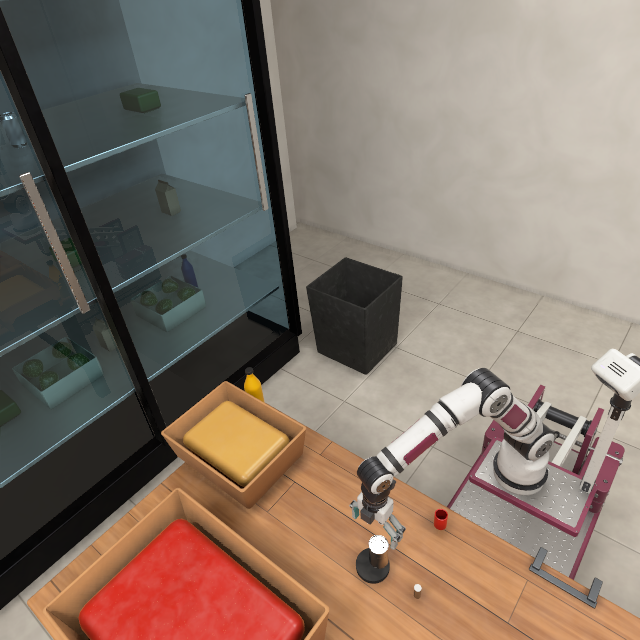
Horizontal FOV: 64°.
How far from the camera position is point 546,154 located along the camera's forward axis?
3.242 metres

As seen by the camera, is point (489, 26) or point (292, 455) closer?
point (292, 455)

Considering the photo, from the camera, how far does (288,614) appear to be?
128.4cm

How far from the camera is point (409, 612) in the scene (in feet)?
4.579

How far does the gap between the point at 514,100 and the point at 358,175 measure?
1421mm

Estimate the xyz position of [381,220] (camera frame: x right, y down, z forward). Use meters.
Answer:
(0.532, -0.861, 4.378)

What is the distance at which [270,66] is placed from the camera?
402.5 centimetres

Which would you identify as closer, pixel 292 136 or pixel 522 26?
pixel 522 26

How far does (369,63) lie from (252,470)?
10.347 ft

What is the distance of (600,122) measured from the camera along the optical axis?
2.961m

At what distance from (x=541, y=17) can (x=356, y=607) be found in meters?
3.133

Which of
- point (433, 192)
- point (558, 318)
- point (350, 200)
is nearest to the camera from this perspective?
point (558, 318)

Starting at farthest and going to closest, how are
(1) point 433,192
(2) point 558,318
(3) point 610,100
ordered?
(1) point 433,192, (2) point 558,318, (3) point 610,100

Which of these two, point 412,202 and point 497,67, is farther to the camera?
point 412,202

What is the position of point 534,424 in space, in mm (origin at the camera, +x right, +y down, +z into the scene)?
(608, 296, 1434)

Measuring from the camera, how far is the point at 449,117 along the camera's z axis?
3517 millimetres

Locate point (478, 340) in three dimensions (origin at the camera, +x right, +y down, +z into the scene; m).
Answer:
(1.077, 0.139, 3.440)

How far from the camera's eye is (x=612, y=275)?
11.093 feet

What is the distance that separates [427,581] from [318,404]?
5.509 ft

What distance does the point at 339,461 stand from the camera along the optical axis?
1809mm

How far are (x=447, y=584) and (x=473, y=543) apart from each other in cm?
15.6

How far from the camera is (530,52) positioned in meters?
2.998

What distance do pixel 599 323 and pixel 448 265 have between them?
1.207 metres
